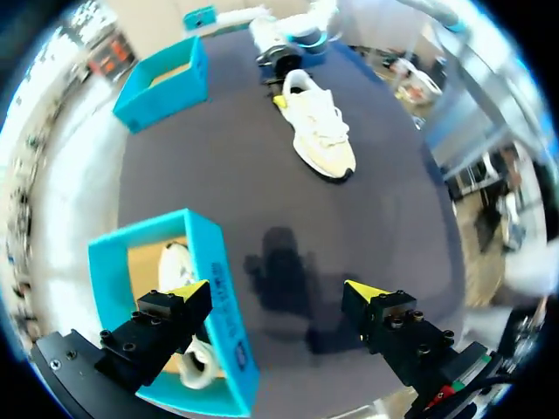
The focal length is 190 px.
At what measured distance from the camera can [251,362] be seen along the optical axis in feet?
0.943

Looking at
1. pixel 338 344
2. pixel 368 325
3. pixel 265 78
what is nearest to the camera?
pixel 368 325

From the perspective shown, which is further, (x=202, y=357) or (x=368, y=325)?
(x=202, y=357)

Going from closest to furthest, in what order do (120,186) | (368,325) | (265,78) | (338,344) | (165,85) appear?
(368,325) → (338,344) → (165,85) → (120,186) → (265,78)

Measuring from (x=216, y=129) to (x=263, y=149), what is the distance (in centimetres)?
15.2

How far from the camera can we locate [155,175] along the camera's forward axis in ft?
1.361

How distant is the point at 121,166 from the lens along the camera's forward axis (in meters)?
0.434

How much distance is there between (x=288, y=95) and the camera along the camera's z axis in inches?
14.03

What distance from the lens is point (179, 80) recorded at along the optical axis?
0.360m

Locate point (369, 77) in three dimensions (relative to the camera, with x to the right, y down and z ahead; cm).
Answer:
(34.5, -51.2, 48.9)

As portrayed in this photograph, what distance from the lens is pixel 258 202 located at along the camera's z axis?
38.7 cm

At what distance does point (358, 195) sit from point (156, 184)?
50.1 centimetres

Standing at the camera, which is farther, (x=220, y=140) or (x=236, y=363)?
(x=220, y=140)

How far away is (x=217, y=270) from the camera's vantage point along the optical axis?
295 mm

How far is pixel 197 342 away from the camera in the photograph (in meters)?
0.234

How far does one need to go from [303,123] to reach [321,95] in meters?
0.081

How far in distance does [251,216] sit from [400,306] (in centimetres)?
33.9

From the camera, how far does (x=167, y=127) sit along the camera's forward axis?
17.92 inches

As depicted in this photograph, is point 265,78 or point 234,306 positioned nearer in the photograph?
point 234,306

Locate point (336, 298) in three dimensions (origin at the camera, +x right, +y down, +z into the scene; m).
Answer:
(0.120, 0.175, 0.336)

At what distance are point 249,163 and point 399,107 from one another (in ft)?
1.773

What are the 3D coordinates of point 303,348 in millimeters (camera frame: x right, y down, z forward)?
(54, 286, 312)

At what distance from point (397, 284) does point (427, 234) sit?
15.4cm
